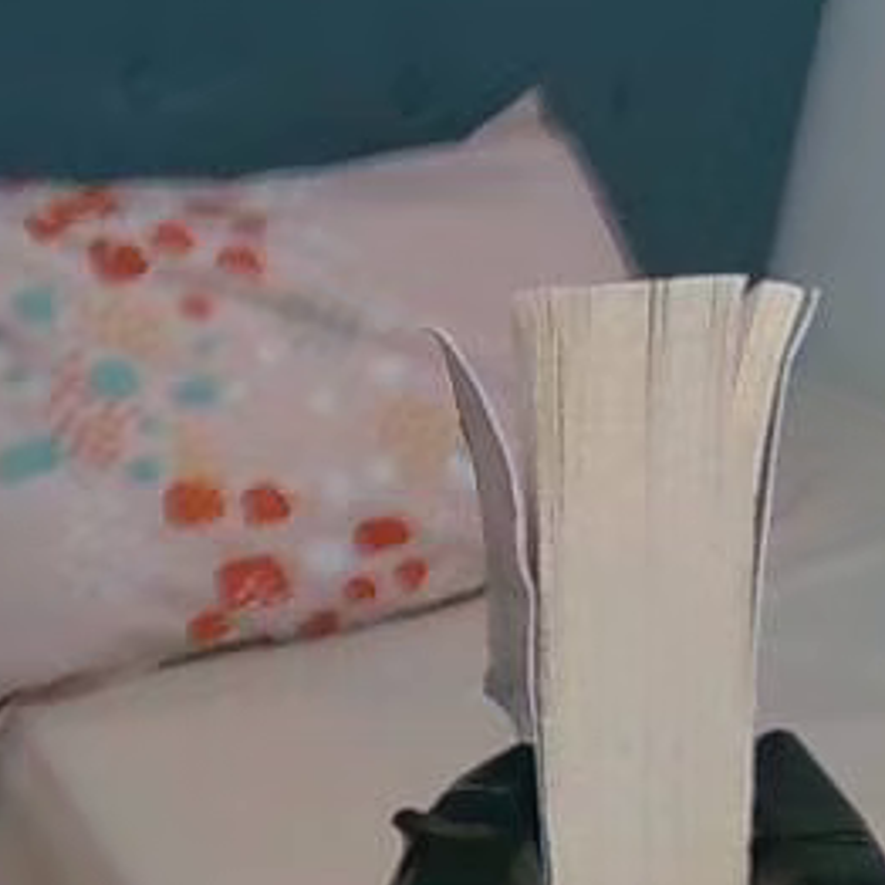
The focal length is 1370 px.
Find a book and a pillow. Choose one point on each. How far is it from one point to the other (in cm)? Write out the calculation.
Book: at (629, 498), depth ≈ 9.7 cm
Pillow: at (59, 430), depth ≈ 76.1 cm
Gap across the image ≈ 27.0 cm
Depth gap = 76.1 − 9.7 = 66.4 cm
Straight-line distance = √(gap across the image² + depth gap²) = √(27.0² + 66.4²) = 71.7 cm
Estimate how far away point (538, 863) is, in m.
0.088
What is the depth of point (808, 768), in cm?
10.3
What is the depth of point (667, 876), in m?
0.085
